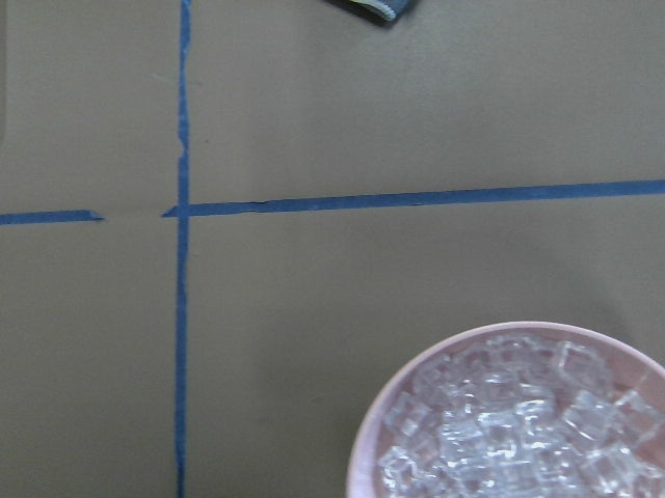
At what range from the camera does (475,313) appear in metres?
0.36

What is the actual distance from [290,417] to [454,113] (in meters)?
0.27

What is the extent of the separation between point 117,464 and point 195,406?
0.09m

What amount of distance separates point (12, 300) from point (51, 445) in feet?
0.43

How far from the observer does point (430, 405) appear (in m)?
0.32

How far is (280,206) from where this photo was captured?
391mm

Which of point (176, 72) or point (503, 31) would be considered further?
point (176, 72)

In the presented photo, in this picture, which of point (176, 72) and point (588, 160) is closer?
point (588, 160)

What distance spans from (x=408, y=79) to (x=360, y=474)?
0.29m

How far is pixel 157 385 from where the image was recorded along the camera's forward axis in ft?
1.31

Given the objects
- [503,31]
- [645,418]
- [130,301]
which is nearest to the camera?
[645,418]

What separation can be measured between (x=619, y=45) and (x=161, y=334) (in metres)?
0.42

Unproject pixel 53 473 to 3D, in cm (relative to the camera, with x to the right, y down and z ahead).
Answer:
(-24.2, 19.5, 41.2)

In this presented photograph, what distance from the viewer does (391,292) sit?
1.222 feet

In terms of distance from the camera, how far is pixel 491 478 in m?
0.29

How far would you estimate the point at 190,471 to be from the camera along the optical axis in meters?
0.39

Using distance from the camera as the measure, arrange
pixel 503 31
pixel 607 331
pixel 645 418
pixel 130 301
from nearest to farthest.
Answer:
pixel 645 418 → pixel 607 331 → pixel 503 31 → pixel 130 301

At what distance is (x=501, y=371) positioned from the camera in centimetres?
30.7

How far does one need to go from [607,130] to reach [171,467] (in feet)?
1.41

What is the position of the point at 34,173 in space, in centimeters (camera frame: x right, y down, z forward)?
(-26.8, -6.6, 43.0)

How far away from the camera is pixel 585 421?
0.29m

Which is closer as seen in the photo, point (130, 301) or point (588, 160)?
point (588, 160)

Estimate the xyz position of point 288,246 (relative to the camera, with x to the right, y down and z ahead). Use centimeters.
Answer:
(-3.7, -0.1, 38.8)
